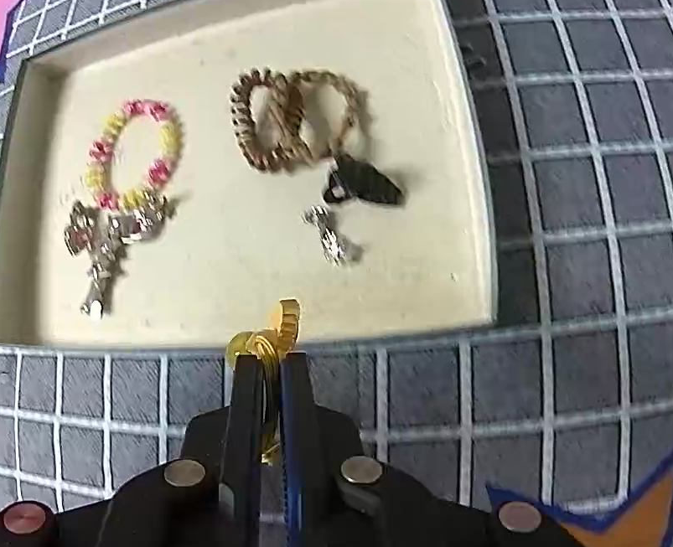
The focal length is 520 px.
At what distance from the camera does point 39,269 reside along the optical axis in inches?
11.55

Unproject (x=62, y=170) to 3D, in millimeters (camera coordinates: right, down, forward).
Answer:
(-181, -68, 304)

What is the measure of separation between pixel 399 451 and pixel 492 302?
0.271ft

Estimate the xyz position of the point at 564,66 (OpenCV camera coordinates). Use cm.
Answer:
(12.6, -10.8, 24.3)

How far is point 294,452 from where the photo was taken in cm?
8.7

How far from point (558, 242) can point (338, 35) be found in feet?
0.544

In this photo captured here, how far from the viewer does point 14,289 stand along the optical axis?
286 mm

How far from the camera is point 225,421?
0.097 metres

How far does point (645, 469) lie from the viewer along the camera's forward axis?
0.200m

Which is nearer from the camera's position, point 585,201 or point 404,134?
point 585,201

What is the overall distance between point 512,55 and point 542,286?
0.407 feet

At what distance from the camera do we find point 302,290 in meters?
0.251

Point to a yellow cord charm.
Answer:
(271, 332)

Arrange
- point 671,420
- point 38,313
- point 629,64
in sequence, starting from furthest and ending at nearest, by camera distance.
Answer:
point 38,313
point 629,64
point 671,420

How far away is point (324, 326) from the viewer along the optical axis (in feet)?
0.807

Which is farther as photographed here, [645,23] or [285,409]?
[645,23]

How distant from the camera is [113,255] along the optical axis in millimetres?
276

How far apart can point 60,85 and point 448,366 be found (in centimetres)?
32.4
